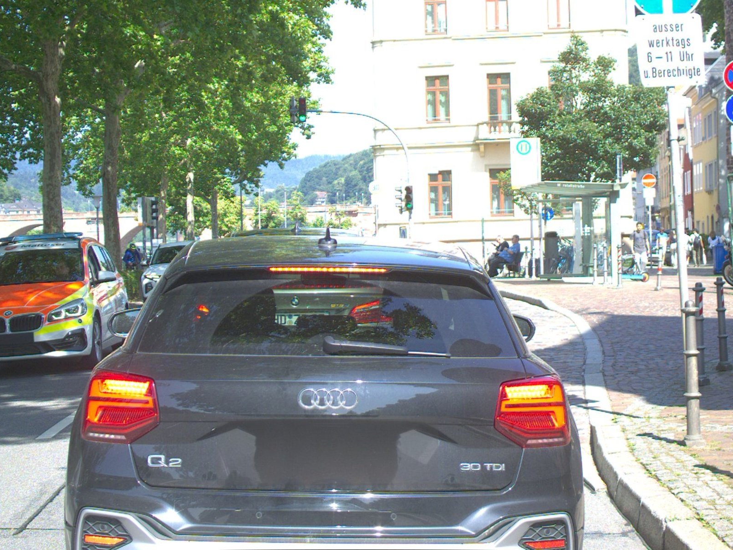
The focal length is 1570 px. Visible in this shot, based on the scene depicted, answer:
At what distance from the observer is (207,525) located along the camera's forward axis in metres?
4.84

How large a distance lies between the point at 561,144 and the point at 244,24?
933 centimetres

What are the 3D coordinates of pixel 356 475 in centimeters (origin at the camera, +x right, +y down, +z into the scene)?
(-3, 64, 503)

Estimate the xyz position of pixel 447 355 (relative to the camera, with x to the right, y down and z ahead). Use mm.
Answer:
(276, 274, 5373)

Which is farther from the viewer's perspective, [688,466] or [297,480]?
[688,466]

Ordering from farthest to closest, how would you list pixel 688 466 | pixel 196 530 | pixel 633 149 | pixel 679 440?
pixel 633 149 > pixel 679 440 > pixel 688 466 > pixel 196 530

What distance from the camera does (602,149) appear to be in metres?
43.1

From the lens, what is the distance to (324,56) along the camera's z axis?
1904 inches

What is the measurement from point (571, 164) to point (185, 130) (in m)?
32.3

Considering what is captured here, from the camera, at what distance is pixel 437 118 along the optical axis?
6902 centimetres

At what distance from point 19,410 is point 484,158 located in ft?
182

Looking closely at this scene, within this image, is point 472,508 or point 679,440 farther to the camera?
point 679,440

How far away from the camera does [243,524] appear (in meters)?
4.83

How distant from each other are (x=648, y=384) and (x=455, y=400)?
33.0 ft

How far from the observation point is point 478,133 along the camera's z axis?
6880 cm

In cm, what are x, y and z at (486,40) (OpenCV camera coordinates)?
(526, -1020, 6861)

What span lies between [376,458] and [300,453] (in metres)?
0.25

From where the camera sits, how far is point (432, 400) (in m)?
4.89

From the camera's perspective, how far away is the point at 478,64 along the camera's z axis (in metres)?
68.7

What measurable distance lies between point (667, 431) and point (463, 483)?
580 centimetres

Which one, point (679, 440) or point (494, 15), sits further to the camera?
point (494, 15)

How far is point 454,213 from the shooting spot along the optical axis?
69.1 metres

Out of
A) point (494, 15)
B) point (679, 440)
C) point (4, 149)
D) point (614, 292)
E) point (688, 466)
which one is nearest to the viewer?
point (688, 466)
